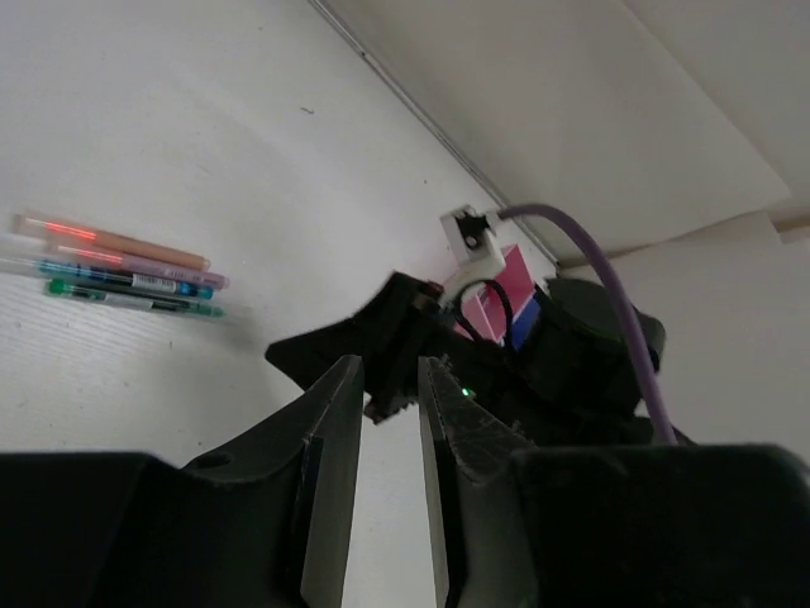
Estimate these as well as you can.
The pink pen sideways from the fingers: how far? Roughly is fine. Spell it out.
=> nineteen centimetres to the left
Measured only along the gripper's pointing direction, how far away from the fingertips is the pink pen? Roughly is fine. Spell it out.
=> fifteen centimetres
